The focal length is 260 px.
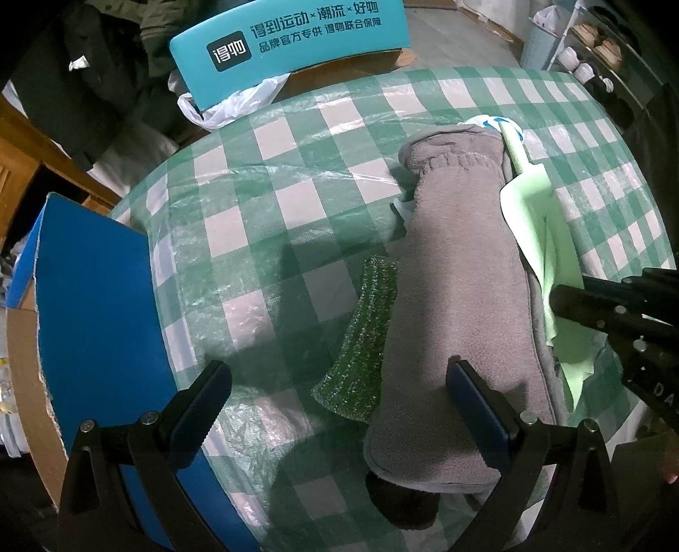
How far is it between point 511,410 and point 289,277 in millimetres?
149

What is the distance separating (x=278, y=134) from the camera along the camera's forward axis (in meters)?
0.188

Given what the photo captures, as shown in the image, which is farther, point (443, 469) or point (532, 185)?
point (532, 185)

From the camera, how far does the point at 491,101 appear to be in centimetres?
17.9

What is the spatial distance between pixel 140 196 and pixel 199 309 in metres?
0.144

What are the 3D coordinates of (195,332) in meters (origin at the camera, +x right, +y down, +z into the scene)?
(-0.100, 0.033, 0.161)

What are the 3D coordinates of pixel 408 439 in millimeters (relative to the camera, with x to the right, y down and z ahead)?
(31, 67, 97)

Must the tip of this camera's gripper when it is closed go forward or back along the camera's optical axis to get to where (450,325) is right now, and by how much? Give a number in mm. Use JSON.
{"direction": "back", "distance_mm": 28}

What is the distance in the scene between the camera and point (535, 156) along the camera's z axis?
17.7cm

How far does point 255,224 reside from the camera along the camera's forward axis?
0.180 metres

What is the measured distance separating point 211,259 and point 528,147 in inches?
11.97

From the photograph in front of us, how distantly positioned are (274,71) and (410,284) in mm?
358

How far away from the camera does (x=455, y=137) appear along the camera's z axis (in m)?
0.120

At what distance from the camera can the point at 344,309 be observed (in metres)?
0.169

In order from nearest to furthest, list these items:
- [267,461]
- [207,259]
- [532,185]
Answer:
1. [532,185]
2. [267,461]
3. [207,259]

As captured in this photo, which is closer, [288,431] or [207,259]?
[288,431]

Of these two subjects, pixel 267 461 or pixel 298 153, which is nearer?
pixel 267 461

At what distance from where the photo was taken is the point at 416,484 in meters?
0.091

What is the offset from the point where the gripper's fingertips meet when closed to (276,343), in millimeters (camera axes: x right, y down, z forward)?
(-40, 3, 34)

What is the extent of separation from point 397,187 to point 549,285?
0.417 feet

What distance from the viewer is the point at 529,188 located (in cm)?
11.1

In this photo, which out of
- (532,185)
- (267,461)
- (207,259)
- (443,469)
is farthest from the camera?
(207,259)

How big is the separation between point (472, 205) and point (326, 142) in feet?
0.433

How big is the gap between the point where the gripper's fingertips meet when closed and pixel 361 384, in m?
0.024

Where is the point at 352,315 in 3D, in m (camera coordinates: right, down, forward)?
(0.010, 0.019, 0.168)

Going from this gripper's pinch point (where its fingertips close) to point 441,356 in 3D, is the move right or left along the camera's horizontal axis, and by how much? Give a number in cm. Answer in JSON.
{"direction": "right", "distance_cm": 4.4}

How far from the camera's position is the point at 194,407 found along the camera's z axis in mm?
72
